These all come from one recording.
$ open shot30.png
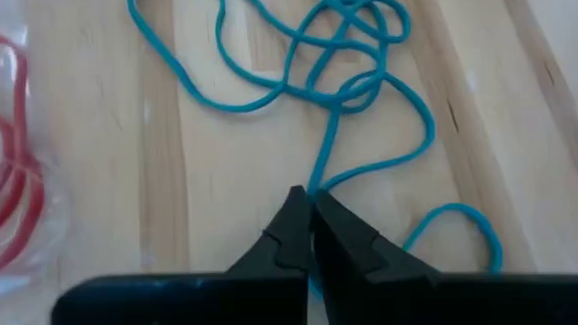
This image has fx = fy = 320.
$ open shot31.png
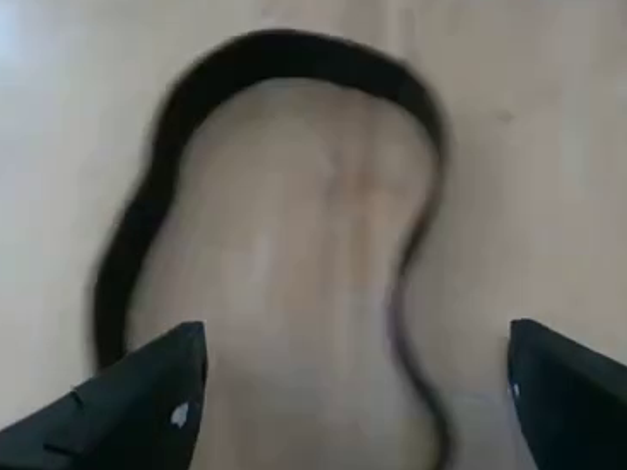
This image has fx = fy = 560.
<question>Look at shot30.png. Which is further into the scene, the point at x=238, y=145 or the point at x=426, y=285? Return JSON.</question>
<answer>{"value": "point at x=238, y=145"}</answer>
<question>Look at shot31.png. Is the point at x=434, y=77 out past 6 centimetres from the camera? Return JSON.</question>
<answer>{"value": true}</answer>
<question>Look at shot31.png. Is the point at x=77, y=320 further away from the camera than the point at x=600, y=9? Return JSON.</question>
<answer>{"value": false}</answer>
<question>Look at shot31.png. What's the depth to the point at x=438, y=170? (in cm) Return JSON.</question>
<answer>{"value_cm": 12.9}</answer>
